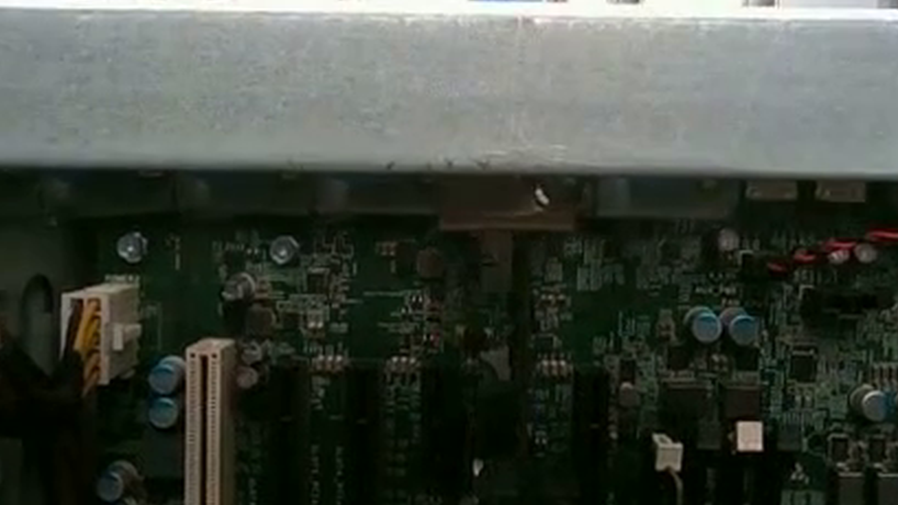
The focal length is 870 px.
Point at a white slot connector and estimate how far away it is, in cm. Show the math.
Position in the image: (99, 321)
Endpoints: (100, 284), (100, 383)
Size in pixels = 383 − 284 = 99 px
Actual size ≈ 2.5 cm
Depth = focal length × actual size / size in pixels = 870 × 2.5 / 99 = 22.0 cm
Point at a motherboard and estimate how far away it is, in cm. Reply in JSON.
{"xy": [866, 394], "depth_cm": 22.8}
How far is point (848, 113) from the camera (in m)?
0.08
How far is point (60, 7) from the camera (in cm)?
8.5
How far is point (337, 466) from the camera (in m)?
0.24
